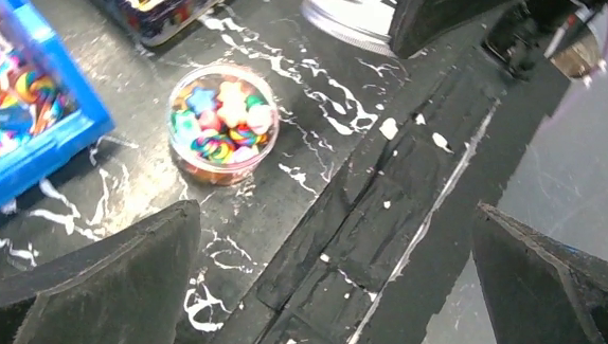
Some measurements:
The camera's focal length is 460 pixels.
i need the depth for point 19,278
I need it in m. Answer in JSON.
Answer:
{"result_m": 0.091}
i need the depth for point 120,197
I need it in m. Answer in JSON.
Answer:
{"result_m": 0.370}
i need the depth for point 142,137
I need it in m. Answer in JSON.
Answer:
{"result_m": 0.385}
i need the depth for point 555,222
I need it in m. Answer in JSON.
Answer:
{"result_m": 0.460}
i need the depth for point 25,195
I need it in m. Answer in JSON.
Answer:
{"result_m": 0.355}
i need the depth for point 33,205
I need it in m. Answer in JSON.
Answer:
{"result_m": 0.355}
